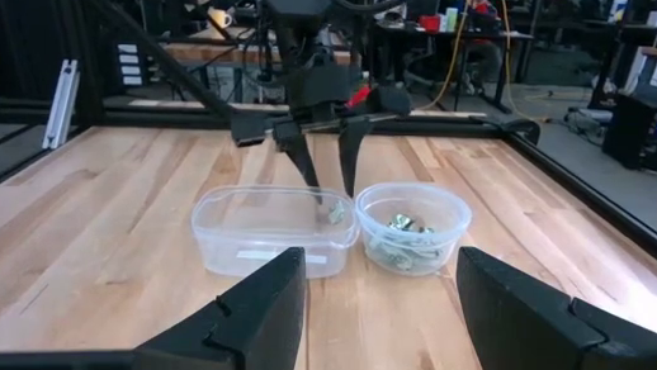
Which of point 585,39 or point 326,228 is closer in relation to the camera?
point 326,228

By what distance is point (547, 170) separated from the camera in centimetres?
59.8

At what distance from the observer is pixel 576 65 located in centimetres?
405.1

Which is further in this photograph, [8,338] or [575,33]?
[575,33]

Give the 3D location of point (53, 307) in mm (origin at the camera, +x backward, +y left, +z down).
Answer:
(-319, 207, 93)

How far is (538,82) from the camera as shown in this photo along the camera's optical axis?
417.7 centimetres

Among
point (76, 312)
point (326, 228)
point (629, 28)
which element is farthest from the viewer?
point (629, 28)

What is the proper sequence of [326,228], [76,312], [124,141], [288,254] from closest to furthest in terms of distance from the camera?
[288,254] < [76,312] < [326,228] < [124,141]

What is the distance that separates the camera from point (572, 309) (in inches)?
2.69

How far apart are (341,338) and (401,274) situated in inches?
3.67

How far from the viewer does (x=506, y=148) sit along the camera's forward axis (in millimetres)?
695

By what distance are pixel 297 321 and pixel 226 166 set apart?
19.79 inches

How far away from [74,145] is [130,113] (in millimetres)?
123

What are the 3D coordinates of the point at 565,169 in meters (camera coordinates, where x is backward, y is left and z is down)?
(-0.574, -0.338, -0.023)

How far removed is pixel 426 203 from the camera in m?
0.410

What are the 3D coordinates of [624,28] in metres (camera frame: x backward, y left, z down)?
(-3.162, -2.336, -1.236)

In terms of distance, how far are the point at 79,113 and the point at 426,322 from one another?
0.649 meters

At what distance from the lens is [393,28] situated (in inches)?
135.78

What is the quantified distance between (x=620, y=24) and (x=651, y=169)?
122.8 cm

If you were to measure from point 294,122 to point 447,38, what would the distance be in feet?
11.247

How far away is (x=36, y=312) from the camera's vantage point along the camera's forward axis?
31.4cm

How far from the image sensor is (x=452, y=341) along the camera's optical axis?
0.296 meters

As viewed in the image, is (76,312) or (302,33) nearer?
(76,312)
